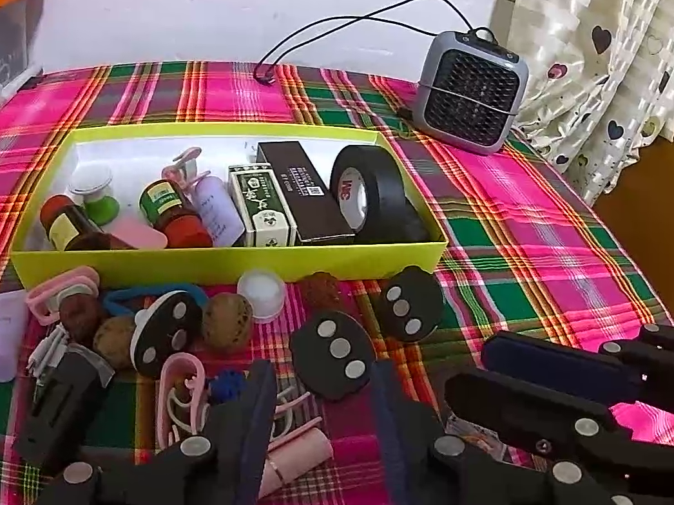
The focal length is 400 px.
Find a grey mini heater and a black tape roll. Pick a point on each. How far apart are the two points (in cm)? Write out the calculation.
Grey mini heater: pixel (466, 104), depth ≈ 39.8 cm
Black tape roll: pixel (366, 182), depth ≈ 23.0 cm
Difference in the image plane ≈ 18.9 cm
Depth difference = 39.8 − 23.0 = 16.8 cm
Distance = √(difference in the image plane² + depth difference²) = √(18.9² + 16.8²) = 25.3 cm
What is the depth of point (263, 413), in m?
0.096
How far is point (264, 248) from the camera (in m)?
0.216
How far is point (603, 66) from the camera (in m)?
0.597
